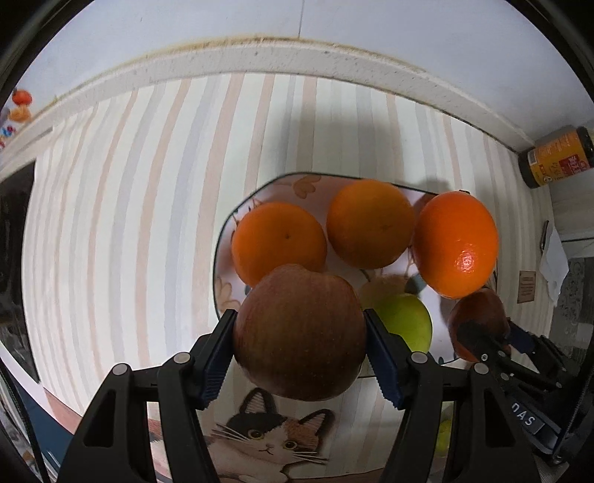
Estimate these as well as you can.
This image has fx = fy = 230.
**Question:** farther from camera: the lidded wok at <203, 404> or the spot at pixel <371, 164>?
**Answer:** The camera can't see the lidded wok from here.

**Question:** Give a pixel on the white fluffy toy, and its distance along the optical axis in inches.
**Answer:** I don't see any white fluffy toy in this image.

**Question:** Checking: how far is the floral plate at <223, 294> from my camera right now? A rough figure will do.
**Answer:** Roughly 6 in from the viewpoint.

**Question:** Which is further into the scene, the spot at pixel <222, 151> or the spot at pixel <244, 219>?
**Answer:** The spot at pixel <222, 151> is deeper.

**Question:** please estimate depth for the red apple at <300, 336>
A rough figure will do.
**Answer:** I'd estimate 3 in.

